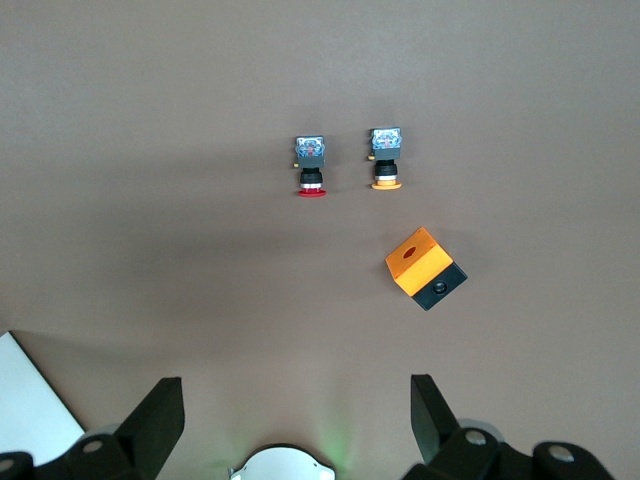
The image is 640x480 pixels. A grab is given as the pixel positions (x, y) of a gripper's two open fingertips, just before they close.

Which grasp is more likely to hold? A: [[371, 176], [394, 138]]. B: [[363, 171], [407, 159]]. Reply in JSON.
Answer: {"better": "B", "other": "too_narrow"}

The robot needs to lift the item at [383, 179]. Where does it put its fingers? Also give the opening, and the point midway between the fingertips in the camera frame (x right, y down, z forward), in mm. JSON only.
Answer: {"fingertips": [[360, 158], [404, 156]], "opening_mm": 57, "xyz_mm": [79, -110, 507]}

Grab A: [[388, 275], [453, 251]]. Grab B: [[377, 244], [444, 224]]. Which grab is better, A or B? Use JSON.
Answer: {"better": "A", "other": "slips"}

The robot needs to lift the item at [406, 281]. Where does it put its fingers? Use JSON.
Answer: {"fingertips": [[400, 290], [452, 247]]}

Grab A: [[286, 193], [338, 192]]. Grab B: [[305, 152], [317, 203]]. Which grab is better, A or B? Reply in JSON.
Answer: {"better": "A", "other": "finger_hits_object"}

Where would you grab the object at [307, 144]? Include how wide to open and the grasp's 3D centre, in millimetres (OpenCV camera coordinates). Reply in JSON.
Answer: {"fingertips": [[290, 168], [329, 160]], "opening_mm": 51, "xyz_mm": [-16, -101, 509]}

